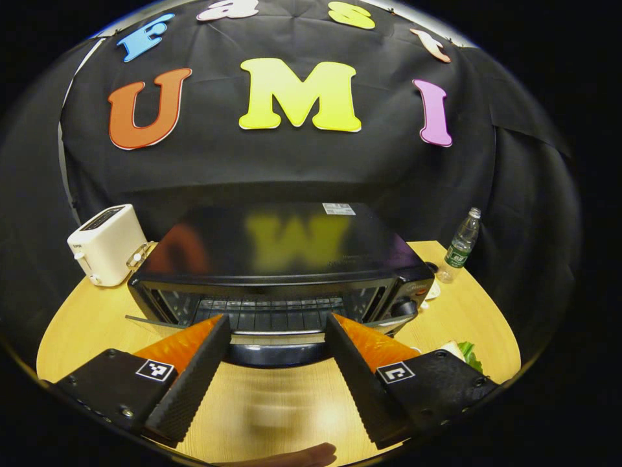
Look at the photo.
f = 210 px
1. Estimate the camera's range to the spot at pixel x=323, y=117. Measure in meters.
About 0.499m.
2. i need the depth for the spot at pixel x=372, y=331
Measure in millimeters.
About 121mm.
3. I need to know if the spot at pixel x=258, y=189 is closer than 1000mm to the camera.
Yes.
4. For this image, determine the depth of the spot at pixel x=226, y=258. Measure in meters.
About 0.198m.
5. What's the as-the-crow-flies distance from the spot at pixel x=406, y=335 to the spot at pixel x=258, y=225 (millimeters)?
About 346mm.
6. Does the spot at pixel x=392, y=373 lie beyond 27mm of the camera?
Yes.
